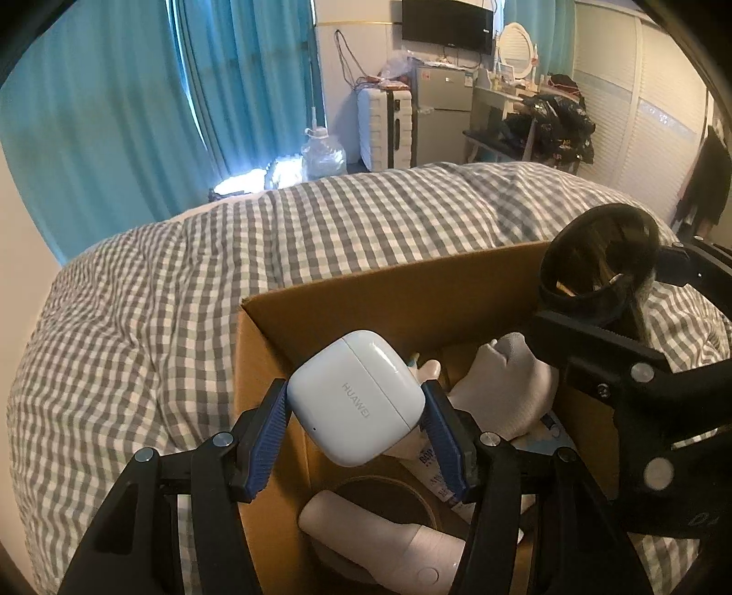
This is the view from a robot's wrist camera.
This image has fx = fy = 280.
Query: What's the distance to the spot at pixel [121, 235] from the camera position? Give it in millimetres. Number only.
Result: 367
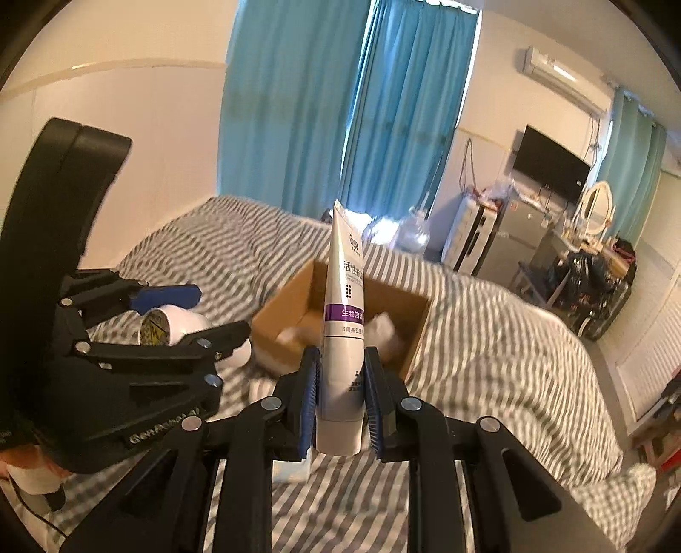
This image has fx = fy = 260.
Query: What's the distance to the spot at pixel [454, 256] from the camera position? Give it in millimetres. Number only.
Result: 1949
